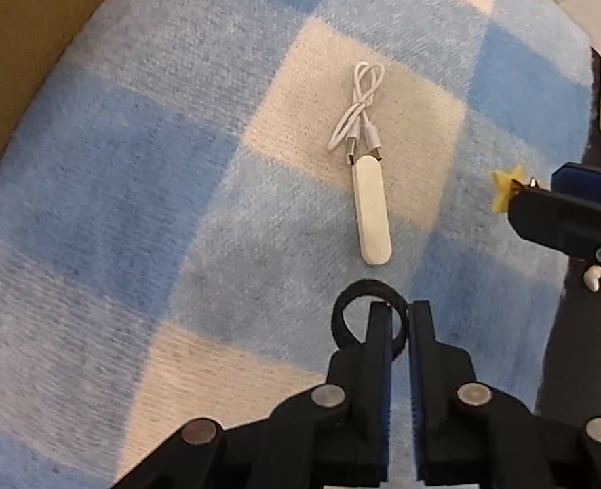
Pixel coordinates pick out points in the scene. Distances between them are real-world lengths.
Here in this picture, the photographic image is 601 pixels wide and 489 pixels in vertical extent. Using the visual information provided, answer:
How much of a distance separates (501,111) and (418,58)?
0.079 meters

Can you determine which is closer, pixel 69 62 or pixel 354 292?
pixel 354 292

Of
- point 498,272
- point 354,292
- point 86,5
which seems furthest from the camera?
point 498,272

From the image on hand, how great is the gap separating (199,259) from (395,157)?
13.5cm

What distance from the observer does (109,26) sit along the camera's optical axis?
0.212m

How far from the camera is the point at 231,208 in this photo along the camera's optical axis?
8.87 inches

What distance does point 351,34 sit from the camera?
0.255 meters

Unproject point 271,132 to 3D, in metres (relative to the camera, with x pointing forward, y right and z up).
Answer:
(0.234, -0.018, 0.064)

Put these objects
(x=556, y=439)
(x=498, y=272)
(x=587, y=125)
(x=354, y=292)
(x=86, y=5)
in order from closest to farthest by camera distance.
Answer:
1. (x=556, y=439)
2. (x=354, y=292)
3. (x=86, y=5)
4. (x=498, y=272)
5. (x=587, y=125)

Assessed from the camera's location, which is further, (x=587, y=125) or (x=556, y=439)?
(x=587, y=125)

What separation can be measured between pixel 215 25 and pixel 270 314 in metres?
0.175

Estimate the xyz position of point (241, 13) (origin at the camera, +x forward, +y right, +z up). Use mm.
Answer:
(236, -44, 144)

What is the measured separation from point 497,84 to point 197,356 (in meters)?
0.287

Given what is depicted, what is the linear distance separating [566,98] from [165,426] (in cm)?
39.8

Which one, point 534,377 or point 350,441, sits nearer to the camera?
point 350,441

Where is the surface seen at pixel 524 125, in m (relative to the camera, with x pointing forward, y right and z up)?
(0.285, 0.175, 0.093)

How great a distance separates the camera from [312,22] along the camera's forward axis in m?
0.247

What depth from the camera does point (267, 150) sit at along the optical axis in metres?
0.233

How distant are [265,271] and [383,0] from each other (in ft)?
0.686

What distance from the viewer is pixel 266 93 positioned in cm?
23.5

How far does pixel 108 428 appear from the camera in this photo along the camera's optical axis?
19.6cm

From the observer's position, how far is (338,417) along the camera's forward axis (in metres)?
0.079

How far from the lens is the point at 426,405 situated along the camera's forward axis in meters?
0.077
